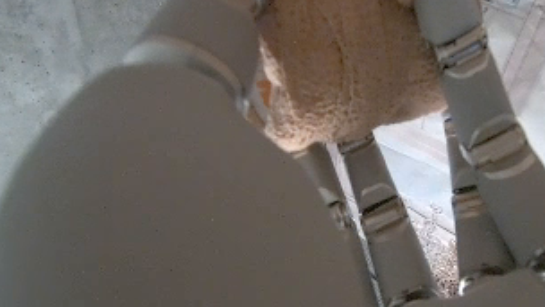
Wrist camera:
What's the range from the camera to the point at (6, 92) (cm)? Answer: The camera is 92.3 cm from the point at (6, 92).
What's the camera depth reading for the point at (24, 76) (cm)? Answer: Somewhere near 92.9 cm.
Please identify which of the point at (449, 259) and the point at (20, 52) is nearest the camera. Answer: The point at (449, 259) is nearer the lens.
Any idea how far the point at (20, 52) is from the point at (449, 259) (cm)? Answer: About 87.0 cm apart.
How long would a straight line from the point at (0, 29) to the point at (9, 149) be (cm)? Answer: Looks like 22.7 cm.
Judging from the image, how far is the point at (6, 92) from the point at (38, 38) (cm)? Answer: About 11.4 cm apart.
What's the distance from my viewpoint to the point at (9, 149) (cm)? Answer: Maybe 97.2 cm.
